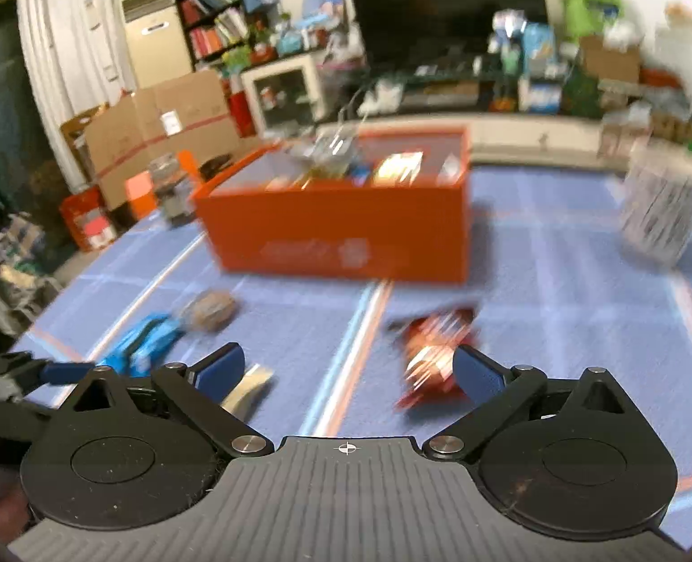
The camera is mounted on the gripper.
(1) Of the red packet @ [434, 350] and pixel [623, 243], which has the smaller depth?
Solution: red packet @ [434, 350]
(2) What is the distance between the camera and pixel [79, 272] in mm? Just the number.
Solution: 1512
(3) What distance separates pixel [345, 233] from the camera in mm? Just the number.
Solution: 285
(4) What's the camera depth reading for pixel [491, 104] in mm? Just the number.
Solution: 1234
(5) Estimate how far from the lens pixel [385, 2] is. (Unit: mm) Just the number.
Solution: 1258
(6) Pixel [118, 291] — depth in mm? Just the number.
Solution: 416
